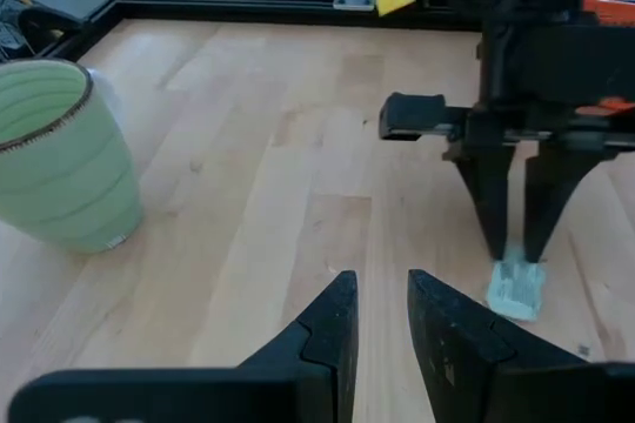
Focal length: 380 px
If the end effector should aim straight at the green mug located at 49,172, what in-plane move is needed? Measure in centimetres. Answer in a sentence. You point straight at the green mug located at 49,172 after moving 16.1 cm to the left and 1.0 cm up.
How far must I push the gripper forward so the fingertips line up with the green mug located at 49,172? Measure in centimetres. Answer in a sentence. For the fingertips to be even with the green mug located at 49,172, the arm must advance 9.2 cm.
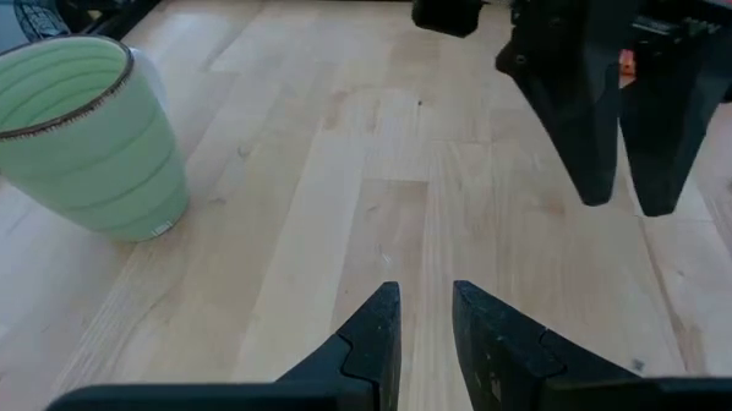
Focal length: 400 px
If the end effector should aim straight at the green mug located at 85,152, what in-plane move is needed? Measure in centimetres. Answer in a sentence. You point straight at the green mug located at 85,152 after moving 15.6 cm to the left and 2.3 cm up.
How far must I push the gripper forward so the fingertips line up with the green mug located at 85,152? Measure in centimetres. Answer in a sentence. For the fingertips to be even with the green mug located at 85,152, the arm must advance 9.3 cm.
